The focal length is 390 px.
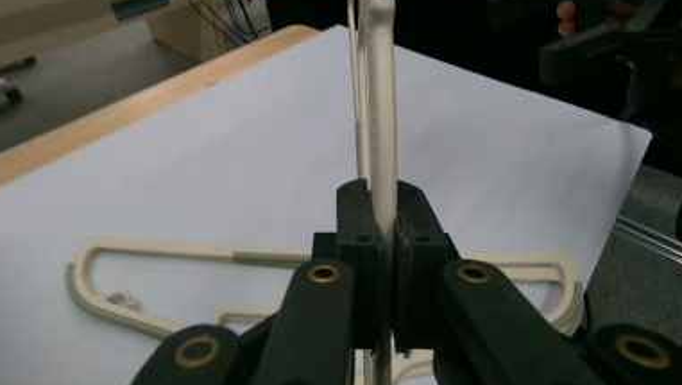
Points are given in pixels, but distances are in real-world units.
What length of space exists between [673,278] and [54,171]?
1362mm

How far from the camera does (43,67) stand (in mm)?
1763

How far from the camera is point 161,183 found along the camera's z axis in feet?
1.310

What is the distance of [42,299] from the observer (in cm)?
30.5

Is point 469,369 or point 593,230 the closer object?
point 469,369

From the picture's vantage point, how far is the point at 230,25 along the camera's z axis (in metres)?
1.756

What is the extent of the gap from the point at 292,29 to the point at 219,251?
517 mm

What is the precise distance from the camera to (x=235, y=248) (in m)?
0.340

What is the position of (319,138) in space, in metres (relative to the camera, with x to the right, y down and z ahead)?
(-0.025, -0.063, 0.455)

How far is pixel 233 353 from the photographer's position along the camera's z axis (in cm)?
5.7

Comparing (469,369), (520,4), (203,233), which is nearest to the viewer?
(469,369)

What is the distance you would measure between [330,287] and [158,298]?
0.288 metres

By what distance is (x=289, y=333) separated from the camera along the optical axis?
0.058m

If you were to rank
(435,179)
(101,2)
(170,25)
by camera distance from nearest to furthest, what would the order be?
(435,179), (101,2), (170,25)

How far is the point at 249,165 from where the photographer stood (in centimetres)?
42.0

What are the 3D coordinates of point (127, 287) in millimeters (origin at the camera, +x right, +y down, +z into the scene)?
(-174, 78, 315)

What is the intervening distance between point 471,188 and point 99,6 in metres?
1.430

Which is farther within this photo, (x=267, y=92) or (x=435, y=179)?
(x=267, y=92)

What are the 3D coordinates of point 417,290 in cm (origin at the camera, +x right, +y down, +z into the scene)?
(1.6, 2.0, 8.0)

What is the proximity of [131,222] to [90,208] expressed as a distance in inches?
1.98

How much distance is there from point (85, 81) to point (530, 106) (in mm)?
1844

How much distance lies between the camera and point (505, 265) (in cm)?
33.2

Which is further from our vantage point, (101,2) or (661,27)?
(101,2)
